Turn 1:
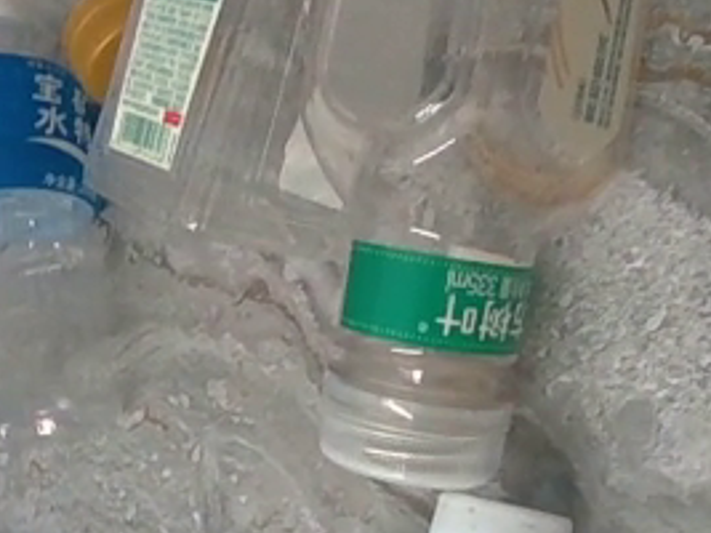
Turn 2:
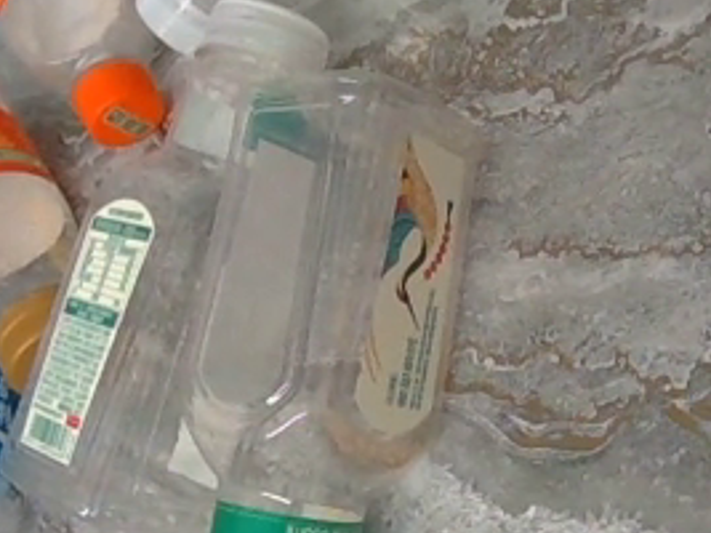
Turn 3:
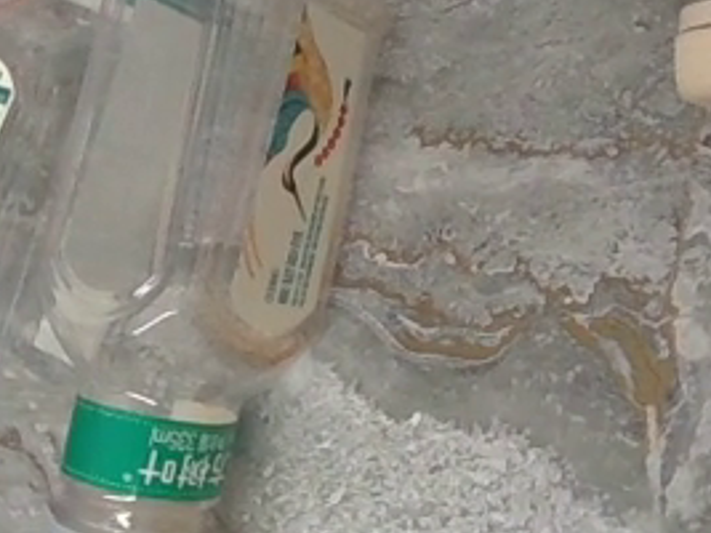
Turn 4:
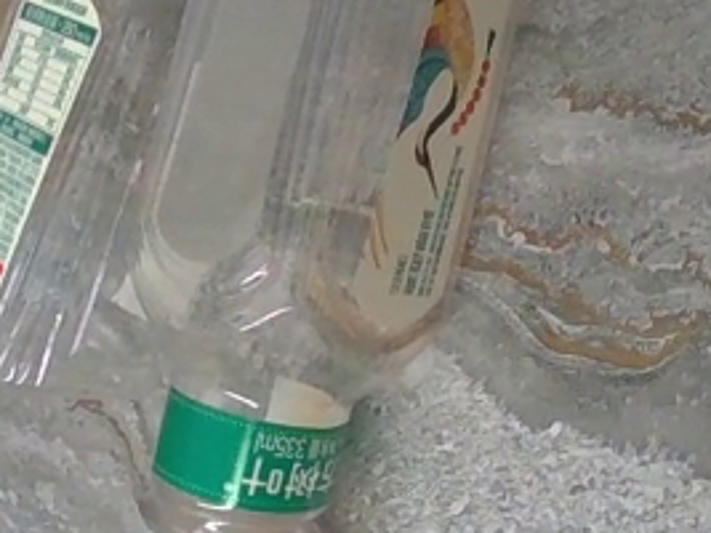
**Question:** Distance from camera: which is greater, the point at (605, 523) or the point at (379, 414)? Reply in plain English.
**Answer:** It's the point at (379, 414).

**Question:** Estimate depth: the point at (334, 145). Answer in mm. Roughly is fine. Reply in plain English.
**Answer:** The depth is 199 millimetres.

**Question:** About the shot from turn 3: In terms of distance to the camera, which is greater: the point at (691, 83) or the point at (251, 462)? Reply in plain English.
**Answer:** The point at (251, 462) is deeper.

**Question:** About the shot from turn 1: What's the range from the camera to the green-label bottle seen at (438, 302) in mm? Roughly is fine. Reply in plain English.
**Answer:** 207 millimetres.

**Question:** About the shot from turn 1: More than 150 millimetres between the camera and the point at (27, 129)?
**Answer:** Yes

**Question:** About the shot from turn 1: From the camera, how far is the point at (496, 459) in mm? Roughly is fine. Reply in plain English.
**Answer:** Approximately 220 millimetres.

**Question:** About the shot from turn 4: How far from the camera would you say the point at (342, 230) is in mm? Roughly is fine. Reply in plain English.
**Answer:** The depth is 201 millimetres.

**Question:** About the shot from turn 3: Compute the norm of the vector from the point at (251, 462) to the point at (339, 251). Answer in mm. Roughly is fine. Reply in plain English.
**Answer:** ~61 millimetres

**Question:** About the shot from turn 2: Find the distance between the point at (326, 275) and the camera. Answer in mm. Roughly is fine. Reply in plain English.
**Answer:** 260 millimetres.

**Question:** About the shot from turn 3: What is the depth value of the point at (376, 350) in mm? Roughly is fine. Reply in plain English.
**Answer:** Somewhere near 264 millimetres.

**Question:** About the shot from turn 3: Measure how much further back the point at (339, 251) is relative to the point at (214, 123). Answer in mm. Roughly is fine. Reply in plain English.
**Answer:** The point at (339, 251) is farther by 41 millimetres.

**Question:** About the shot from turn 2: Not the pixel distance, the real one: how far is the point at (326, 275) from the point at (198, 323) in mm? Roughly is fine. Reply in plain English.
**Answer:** Around 44 millimetres.

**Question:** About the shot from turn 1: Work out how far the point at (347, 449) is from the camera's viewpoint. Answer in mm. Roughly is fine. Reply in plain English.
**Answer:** 217 millimetres, roughly.

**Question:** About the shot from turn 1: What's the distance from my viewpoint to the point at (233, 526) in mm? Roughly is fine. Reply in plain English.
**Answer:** 309 millimetres.

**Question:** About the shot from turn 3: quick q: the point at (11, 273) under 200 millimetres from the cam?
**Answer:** No

